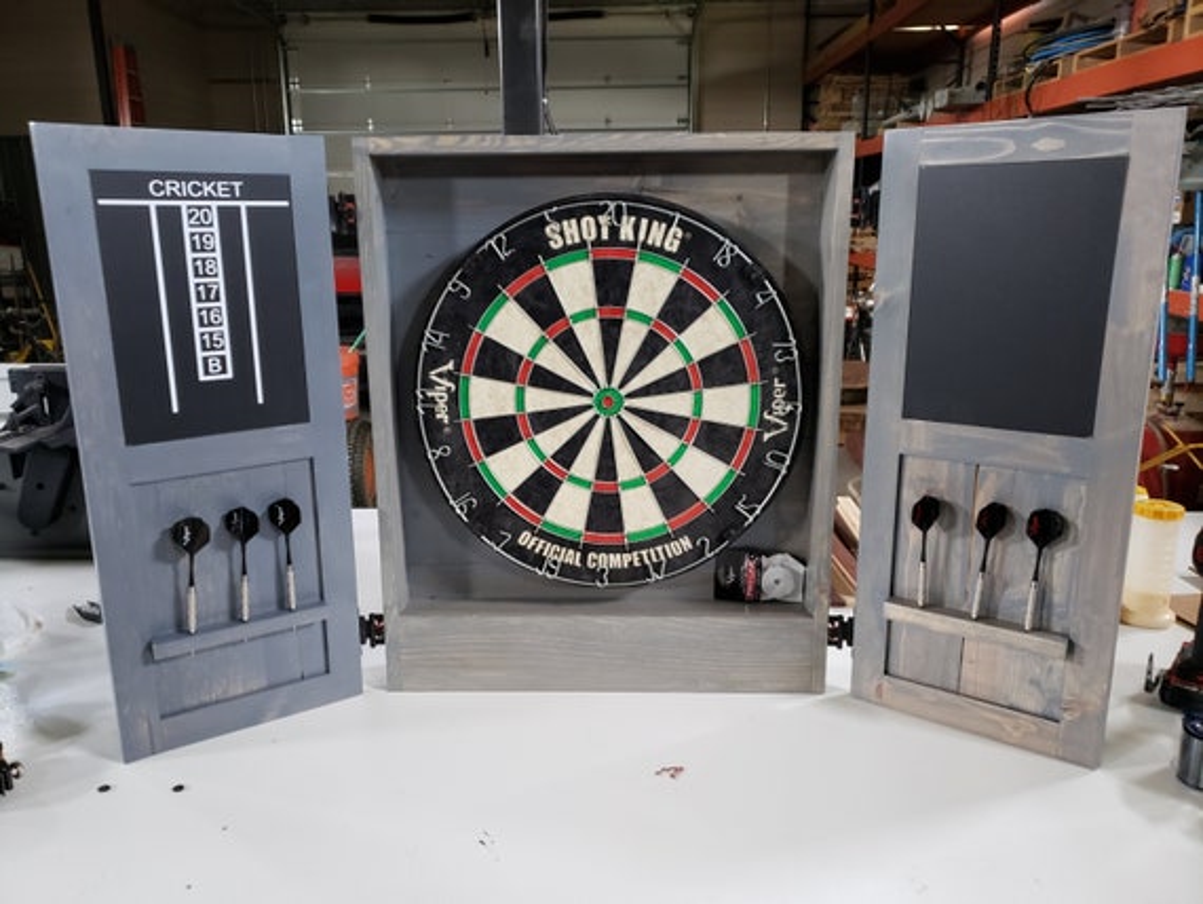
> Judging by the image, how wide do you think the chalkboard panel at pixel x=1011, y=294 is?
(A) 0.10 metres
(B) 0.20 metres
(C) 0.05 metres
B
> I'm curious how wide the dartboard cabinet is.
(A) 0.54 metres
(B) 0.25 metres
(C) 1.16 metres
A
